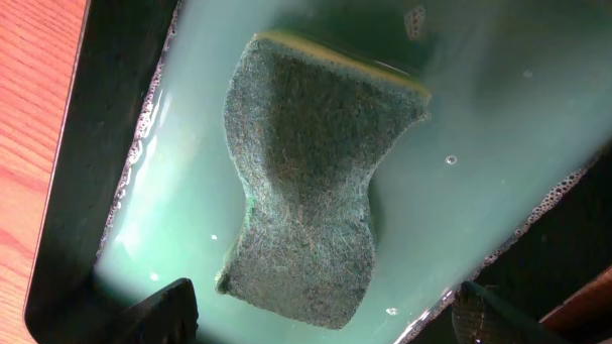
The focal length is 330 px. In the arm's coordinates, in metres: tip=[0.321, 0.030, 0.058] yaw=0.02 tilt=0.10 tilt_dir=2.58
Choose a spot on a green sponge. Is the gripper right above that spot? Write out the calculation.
Green sponge: pixel (307, 182)
Where the gripper would land: (332, 211)
Offset right in the picture: about -0.012 m
Offset up in the picture: about 0.014 m
Picture right, in the arm's axes = (cos(yaw), sin(yaw)) = (cos(0.02), sin(0.02)) = (1.000, 0.020)
Picture up, in the arm's axes = (-sin(yaw), cos(yaw)) = (-0.020, 1.000)
Move = offset right * picture right + offset up * picture up = -0.012 * (1.000, 0.020) + 0.014 * (-0.020, 1.000) = (-0.012, 0.014) m
Goal = tip + move = (0.321, 0.030) + (-0.012, 0.014) = (0.309, 0.044) m
Length of the move = sqrt((-0.012)^2 + 0.014^2) = 0.018 m
Lined up (within 0.02 m)? 0.018 < 0.02, so yes
